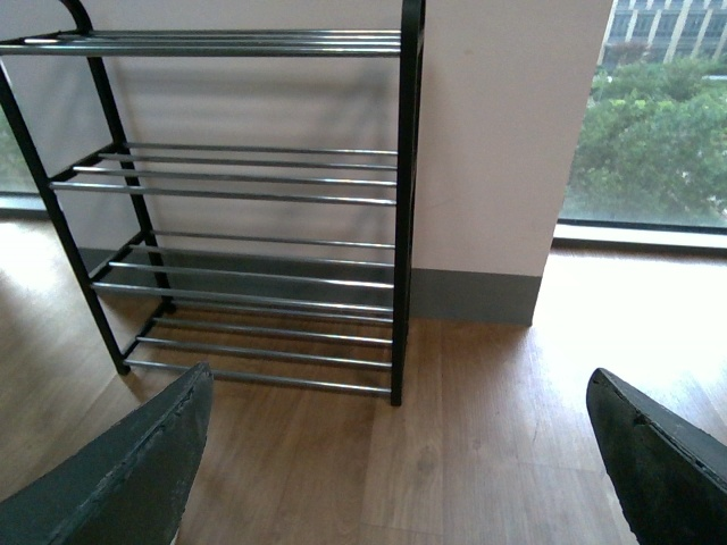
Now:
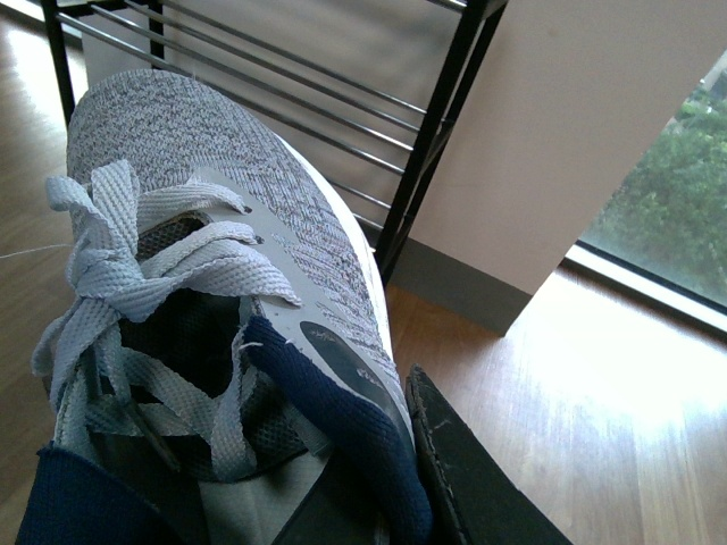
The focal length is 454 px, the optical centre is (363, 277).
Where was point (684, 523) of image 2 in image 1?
out of view
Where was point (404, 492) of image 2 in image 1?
on the gripper
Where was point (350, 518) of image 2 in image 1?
on the gripper
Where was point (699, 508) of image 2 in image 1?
out of view
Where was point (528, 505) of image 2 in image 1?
on the gripper
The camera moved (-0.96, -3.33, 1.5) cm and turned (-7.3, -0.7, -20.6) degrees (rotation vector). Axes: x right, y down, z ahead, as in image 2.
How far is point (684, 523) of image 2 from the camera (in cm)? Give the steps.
Same point in image 1: out of view, so can't triangulate
Depth by eye ≈ 68.7 cm
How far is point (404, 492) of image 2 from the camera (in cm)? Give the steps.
Same point in image 1: it moves with the camera, so can't triangulate
Depth by eye ≈ 6.3 cm
